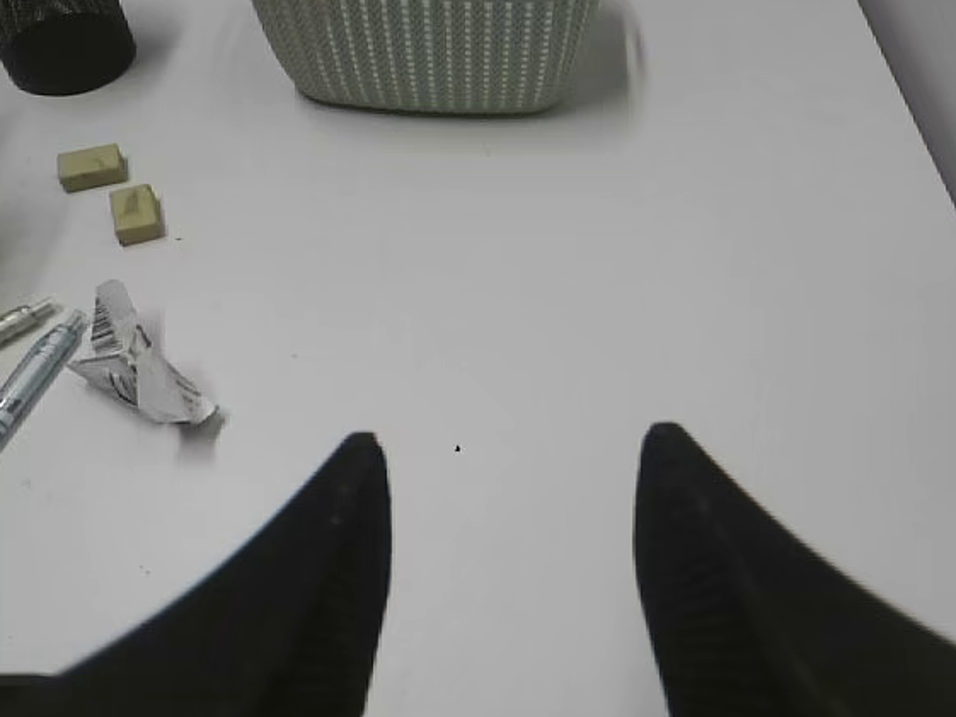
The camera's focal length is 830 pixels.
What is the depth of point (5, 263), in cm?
43.1
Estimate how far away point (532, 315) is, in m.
0.418
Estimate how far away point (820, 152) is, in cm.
49.8
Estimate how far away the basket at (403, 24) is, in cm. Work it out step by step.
Actual span ≈ 18.1 cm
Edges: (263, 26), (588, 26)
Span in pixels = 588 - 263 = 325 px
Depth = focal length · actual span / span in pixels = 830 · 18.1 / 325 = 46.2 cm
